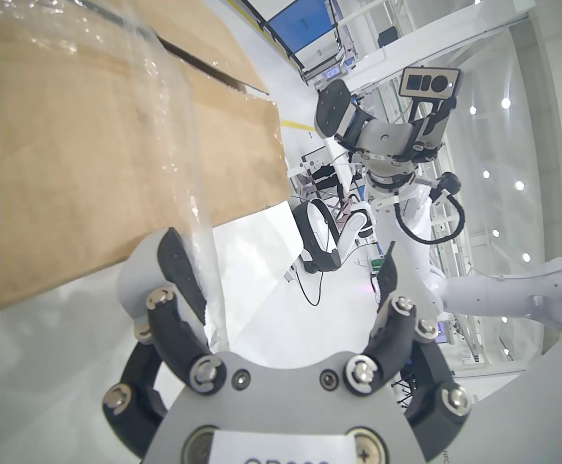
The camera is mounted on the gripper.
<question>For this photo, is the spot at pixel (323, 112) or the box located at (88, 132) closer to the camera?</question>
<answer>the box located at (88, 132)</answer>
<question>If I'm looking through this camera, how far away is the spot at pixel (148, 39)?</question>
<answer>115 mm</answer>
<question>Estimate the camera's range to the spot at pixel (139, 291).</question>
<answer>76 mm</answer>
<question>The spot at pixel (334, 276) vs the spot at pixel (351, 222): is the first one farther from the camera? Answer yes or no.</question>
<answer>yes</answer>
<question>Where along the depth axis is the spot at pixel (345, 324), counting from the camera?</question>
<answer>2708 mm</answer>
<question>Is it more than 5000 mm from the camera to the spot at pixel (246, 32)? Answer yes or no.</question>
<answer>no</answer>
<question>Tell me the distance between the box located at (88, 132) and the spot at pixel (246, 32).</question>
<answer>3599 mm</answer>
